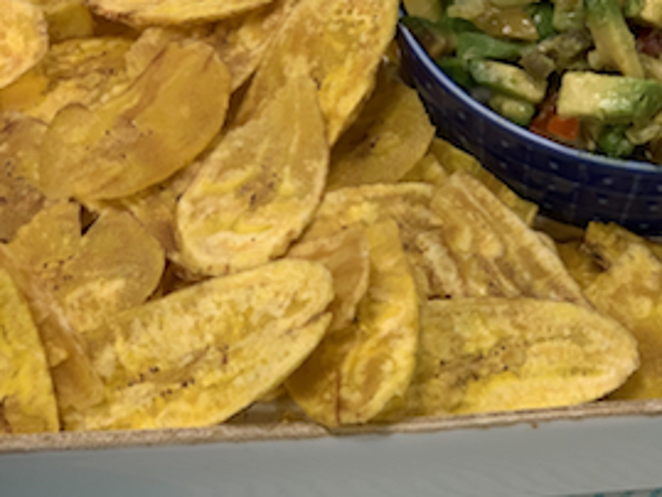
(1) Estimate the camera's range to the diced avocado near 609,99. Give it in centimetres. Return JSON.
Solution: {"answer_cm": 53.6}
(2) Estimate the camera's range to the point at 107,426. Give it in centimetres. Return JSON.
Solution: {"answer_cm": 51.0}
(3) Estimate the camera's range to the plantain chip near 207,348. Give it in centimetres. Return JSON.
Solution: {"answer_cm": 52.1}
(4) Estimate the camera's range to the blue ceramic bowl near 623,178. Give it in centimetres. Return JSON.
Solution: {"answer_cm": 55.3}
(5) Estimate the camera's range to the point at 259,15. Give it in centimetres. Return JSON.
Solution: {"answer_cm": 59.8}
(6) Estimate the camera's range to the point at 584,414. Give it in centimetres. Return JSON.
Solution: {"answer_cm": 51.1}
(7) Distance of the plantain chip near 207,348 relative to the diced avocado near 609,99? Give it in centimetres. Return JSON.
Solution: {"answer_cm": 13.8}
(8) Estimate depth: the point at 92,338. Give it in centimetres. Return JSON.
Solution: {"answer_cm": 52.6}
